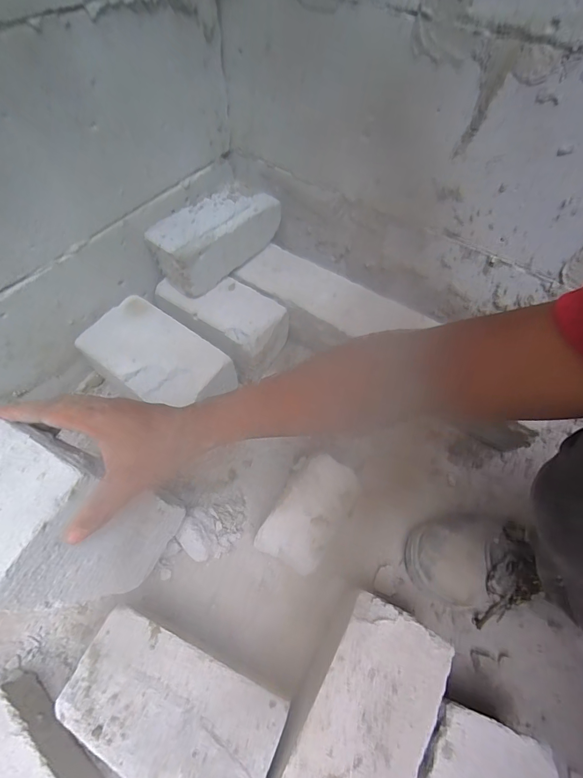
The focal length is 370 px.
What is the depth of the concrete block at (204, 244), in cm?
58.2
